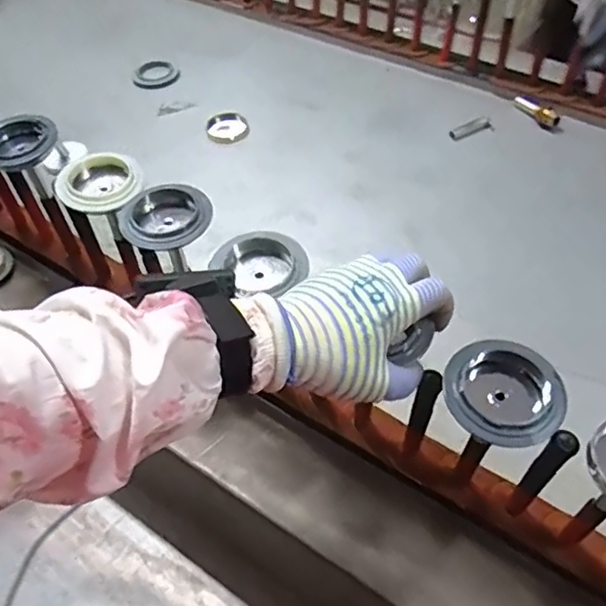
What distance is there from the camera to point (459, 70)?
0.931 metres

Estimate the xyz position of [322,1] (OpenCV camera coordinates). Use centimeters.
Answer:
(3.4, -54.0, 105.3)

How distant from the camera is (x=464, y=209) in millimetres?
848

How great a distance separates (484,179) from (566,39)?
0.832 feet

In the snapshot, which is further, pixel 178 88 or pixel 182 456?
pixel 178 88

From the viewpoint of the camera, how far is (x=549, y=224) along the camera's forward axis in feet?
2.808

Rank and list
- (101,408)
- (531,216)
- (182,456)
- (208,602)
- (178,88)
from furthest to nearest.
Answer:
(178,88), (531,216), (208,602), (182,456), (101,408)

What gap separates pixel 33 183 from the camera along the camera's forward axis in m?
0.627

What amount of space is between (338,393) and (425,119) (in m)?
0.610

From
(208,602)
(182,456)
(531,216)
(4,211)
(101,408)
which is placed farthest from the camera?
(531,216)

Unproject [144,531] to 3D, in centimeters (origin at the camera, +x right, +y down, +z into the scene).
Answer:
(-18.9, 27.4, 70.3)

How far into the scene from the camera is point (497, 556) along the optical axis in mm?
504

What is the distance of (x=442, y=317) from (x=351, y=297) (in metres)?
0.078

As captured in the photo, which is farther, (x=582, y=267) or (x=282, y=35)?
(x=282, y=35)

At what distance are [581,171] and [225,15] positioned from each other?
0.711m

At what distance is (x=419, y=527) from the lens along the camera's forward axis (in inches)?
20.96

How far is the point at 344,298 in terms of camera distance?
15.66 inches

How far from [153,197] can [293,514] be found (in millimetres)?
320

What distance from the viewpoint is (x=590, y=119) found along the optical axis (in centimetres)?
84.9

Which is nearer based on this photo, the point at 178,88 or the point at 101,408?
the point at 101,408

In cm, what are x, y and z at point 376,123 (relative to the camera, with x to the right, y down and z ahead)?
(11.2, -27.1, 88.6)

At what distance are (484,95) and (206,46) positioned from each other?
1.666 ft

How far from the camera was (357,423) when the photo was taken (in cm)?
55.8
